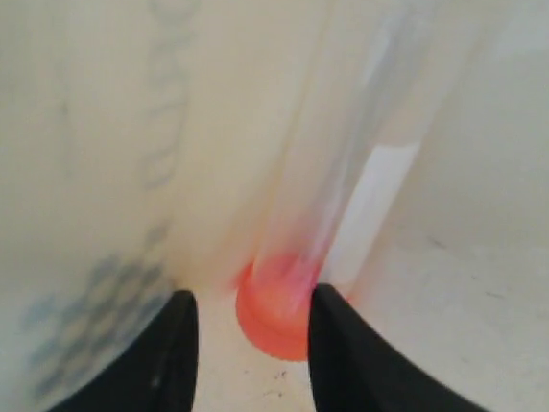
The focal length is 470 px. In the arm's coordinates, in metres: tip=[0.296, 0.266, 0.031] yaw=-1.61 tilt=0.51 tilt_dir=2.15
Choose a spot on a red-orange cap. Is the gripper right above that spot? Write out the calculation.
Red-orange cap: at (278, 322)
Where the gripper would land: (291, 250)
Gap right in the image ≈ 0.001 m
Gap up in the image ≈ -0.022 m
Image right, in the arm's axes = (cos(yaw), sin(yaw)) = (cos(-1.61), sin(-1.61)) = (-0.039, -0.999)
Image up, in the arm's axes = (-sin(yaw), cos(yaw)) = (0.999, -0.039)
Move = gap right · image right + gap up · image up = 0.001 · (-0.039, -0.999) + (-0.022) · (0.999, -0.039) = (-0.022, 0.000) m
Target = tip + move = (0.296, 0.266) + (-0.022, 0.000) = (0.274, 0.266) m
Length of the move = √((-0.022)² + 0.000²) = 0.022 m
Lined up (within 0.02 m)? 0.022 ≥ 0.02, so no
